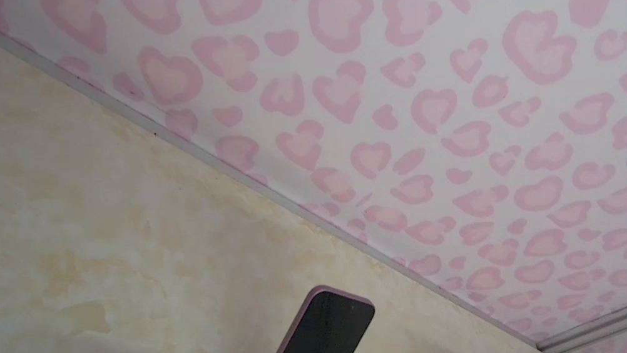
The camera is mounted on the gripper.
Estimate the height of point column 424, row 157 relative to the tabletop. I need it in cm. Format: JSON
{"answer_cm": 17.1}

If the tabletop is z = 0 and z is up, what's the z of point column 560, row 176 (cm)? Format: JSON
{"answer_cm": 28.0}

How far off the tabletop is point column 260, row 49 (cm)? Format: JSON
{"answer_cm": 15.2}

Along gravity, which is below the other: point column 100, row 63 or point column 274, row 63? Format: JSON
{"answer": "point column 100, row 63"}

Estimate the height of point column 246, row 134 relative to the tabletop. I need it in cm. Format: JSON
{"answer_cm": 4.2}

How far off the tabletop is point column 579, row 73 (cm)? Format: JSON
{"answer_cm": 37.9}

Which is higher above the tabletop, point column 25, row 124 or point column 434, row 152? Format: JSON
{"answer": "point column 434, row 152"}

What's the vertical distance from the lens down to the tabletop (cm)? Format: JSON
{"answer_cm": 41.8}

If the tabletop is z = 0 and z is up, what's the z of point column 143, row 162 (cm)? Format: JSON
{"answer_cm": 0.0}

